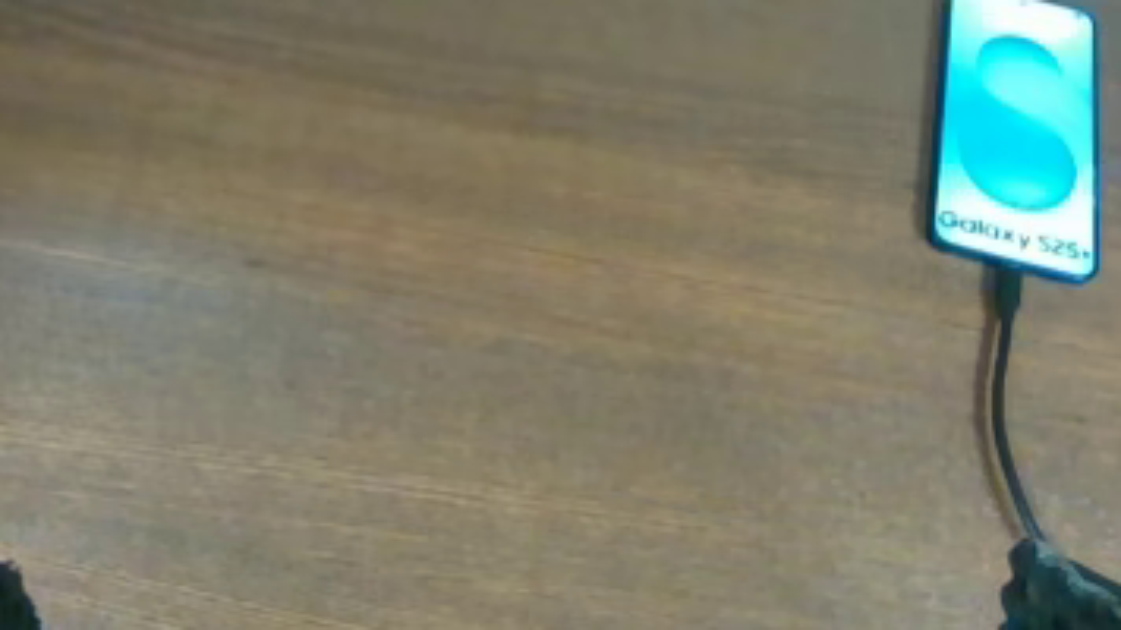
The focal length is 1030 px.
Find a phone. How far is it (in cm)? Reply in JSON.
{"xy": [1015, 215], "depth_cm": 45.7}
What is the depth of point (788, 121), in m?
0.477
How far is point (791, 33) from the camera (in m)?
0.501
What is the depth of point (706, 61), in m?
0.488
